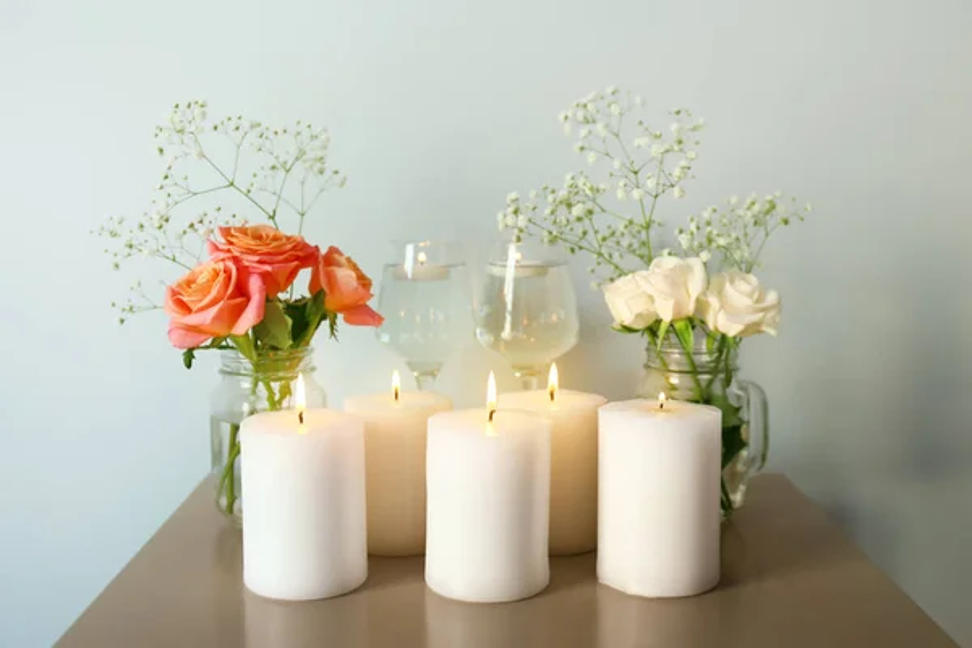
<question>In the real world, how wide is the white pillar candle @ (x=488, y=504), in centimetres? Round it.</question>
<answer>Probably around 7 cm.</answer>
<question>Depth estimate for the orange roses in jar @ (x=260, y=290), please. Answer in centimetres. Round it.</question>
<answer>About 95 cm from the camera.</answer>
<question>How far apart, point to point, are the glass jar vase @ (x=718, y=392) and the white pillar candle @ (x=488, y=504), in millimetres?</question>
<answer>Around 203 mm.</answer>
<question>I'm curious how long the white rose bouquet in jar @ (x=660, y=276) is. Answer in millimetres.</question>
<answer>Somewhere around 273 mm.</answer>
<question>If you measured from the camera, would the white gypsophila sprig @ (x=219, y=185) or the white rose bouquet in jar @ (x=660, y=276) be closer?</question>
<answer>the white rose bouquet in jar</answer>
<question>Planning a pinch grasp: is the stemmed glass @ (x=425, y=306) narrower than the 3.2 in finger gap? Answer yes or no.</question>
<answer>yes</answer>
